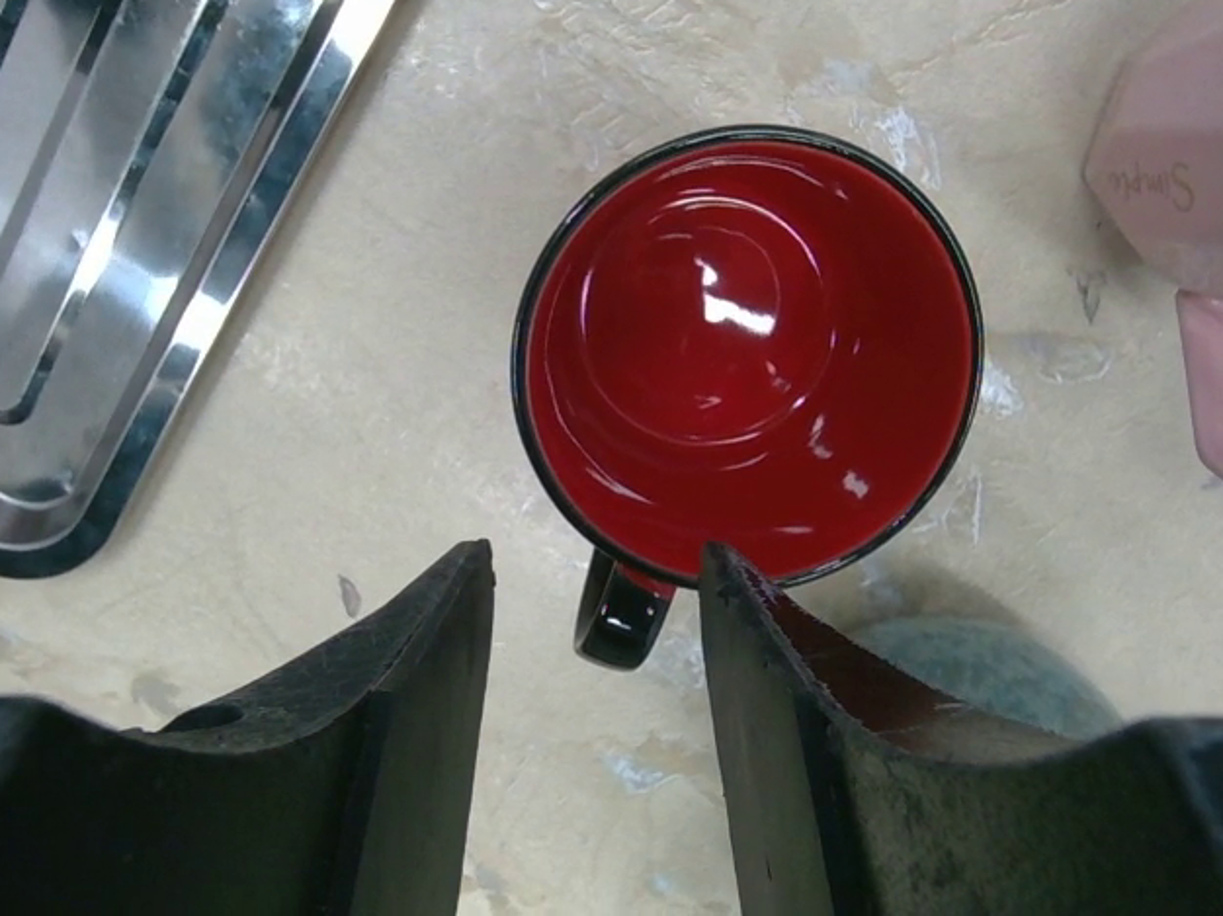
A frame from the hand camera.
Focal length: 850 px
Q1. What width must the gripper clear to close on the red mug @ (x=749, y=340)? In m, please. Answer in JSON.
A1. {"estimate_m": 0.087}

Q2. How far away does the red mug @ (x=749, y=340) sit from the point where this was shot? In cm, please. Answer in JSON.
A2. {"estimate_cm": 22.5}

